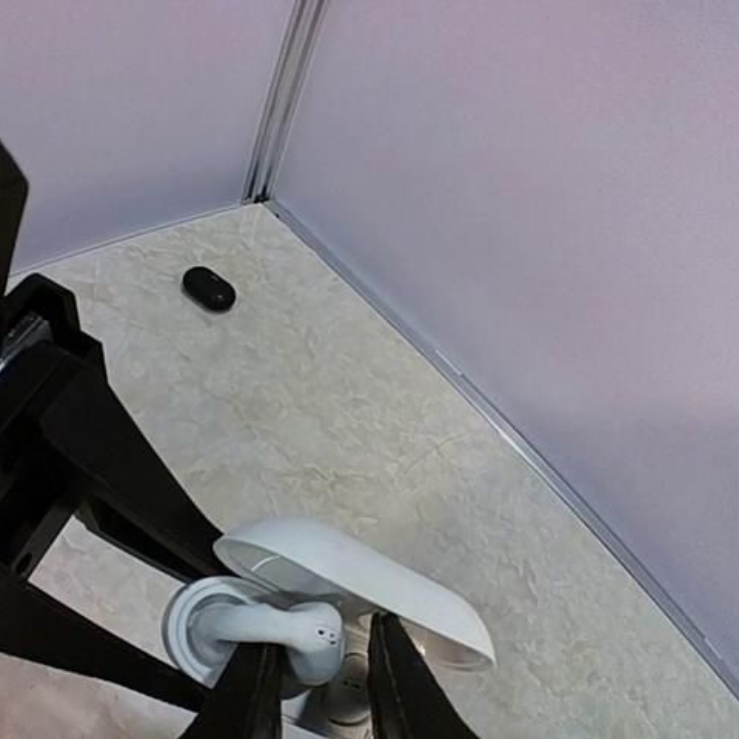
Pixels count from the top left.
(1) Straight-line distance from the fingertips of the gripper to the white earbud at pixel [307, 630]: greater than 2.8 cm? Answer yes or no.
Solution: No.
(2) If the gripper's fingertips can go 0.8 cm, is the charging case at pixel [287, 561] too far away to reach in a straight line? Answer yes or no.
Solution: Yes.
